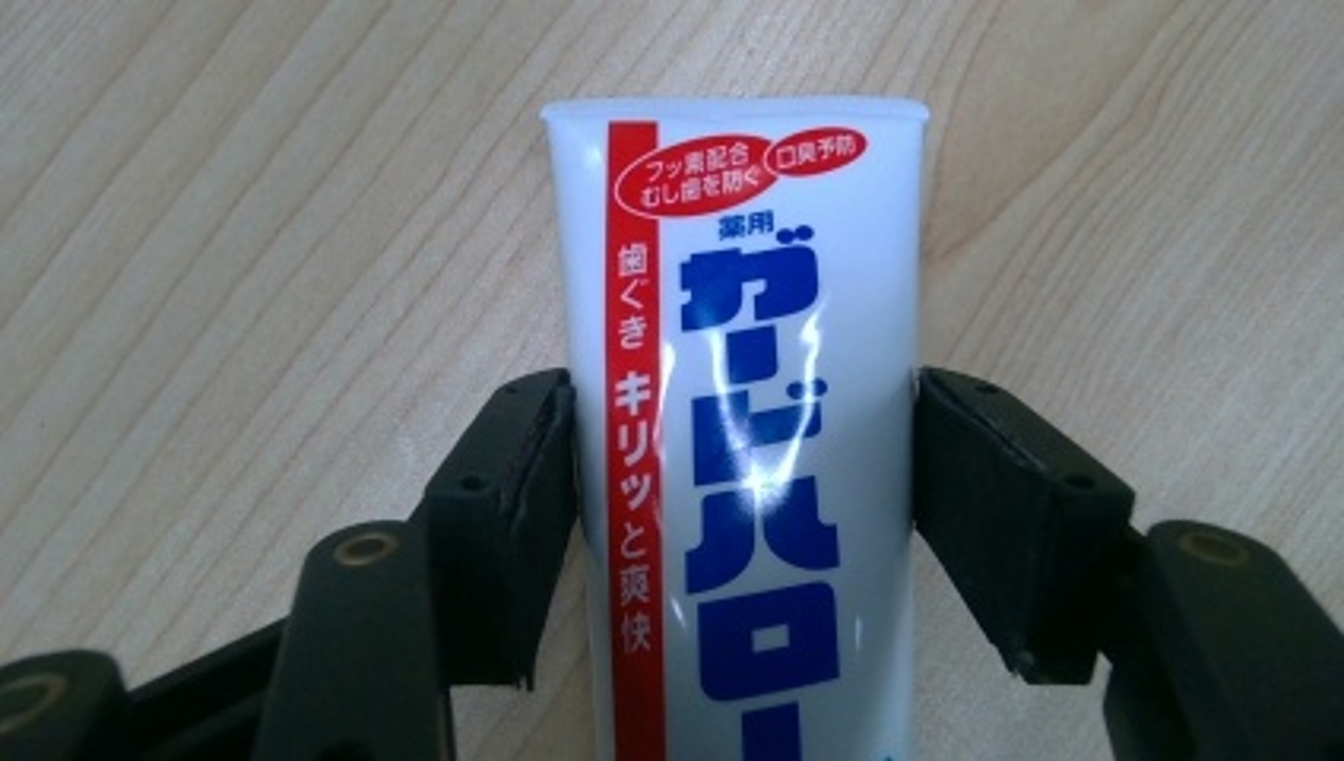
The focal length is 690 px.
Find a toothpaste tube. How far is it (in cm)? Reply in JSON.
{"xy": [740, 201], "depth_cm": 10.0}
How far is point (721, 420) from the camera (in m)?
0.093
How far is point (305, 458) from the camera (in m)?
0.116
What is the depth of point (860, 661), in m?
0.087
